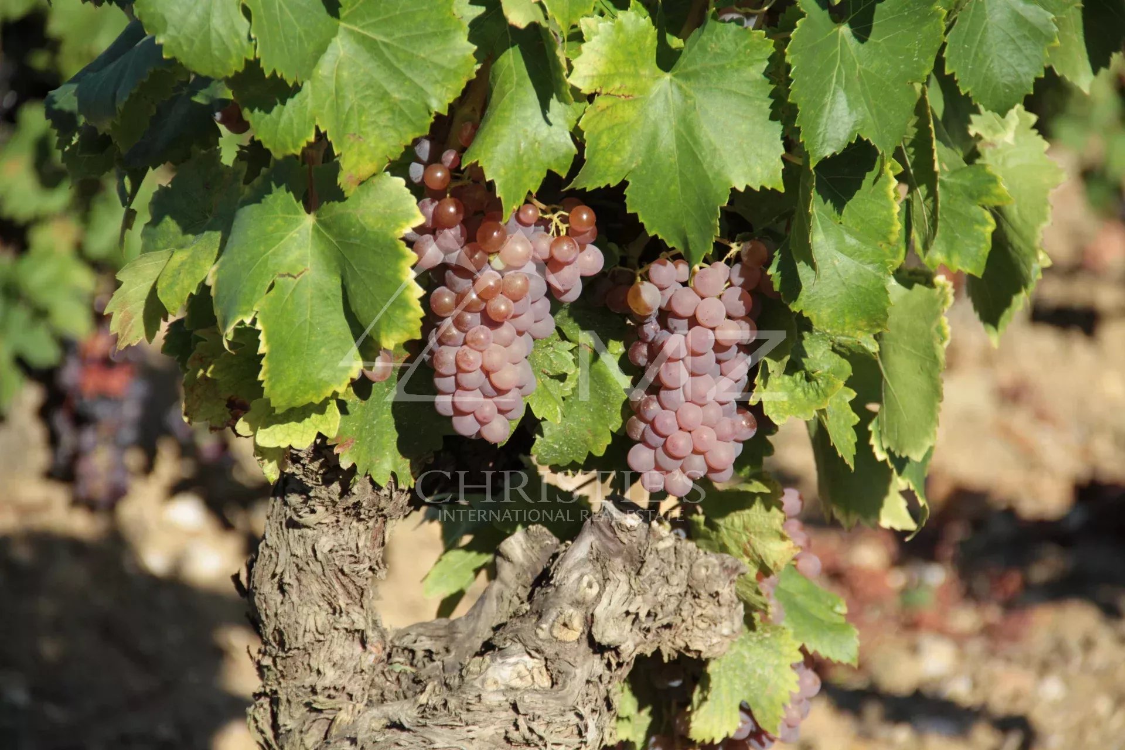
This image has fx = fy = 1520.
<question>I want to know how far the grape bunch at pixel (490, 288) is from the camera. Use a full sentence.</question>
<answer>From the lens, the grape bunch at pixel (490, 288) is about 82.1 cm away.</answer>
<question>Next, the distance between the green grape leaf at pixel (676, 124) and the spot at pixel (706, 466). Use a full sentence.</question>
<answer>The actual distance between the green grape leaf at pixel (676, 124) and the spot at pixel (706, 466) is close to 20.3 cm.</answer>
<question>Could you estimate how far the spot at pixel (315, 261) is from the camera? Use a full sentence.</question>
<answer>As far as I can tell, the spot at pixel (315, 261) is 81.2 cm from the camera.</answer>
<question>Report the point-to-point distance between the spot at pixel (315, 261) and the grape bunch at pixel (490, 288). Use a full sentence.</question>
<answer>The actual distance between the spot at pixel (315, 261) and the grape bunch at pixel (490, 288) is close to 9.4 cm.</answer>
<question>How far do you reckon the spot at pixel (392, 311) is from the spot at pixel (456, 199)? Use a full sentence.</question>
<answer>The estimated distance from the spot at pixel (456, 199) to the spot at pixel (392, 311) is 7.7 cm.</answer>
<question>please estimate depth for the green grape leaf at pixel (676, 124)
Use a full sentence.</question>
<answer>Along the camera's viewing axis, the green grape leaf at pixel (676, 124) is 79.8 cm out.</answer>
<question>Tell me how far into the scene the spot at pixel (456, 199) sits, measured from the camera. Use a full sentence.</question>
<answer>The z-distance from the camera to the spot at pixel (456, 199) is 82.1 cm.</answer>
